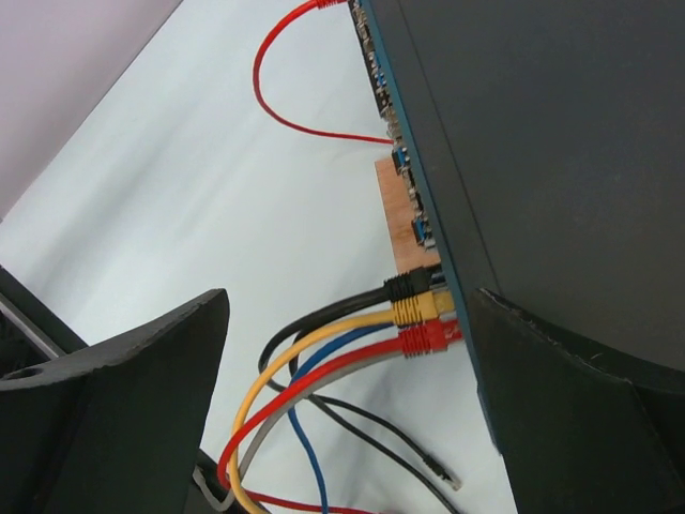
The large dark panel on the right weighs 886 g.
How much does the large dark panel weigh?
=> 886 g
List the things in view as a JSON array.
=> ["black cable", "yellow cable", "blue cable", "red cable", "gray cable", "dark device with ports", "wooden piece", "white surface", "black gripper fingers"]
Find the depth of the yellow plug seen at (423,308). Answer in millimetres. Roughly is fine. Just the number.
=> 208
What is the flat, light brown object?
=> It looks like a piece of wood.
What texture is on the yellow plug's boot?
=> Ridges
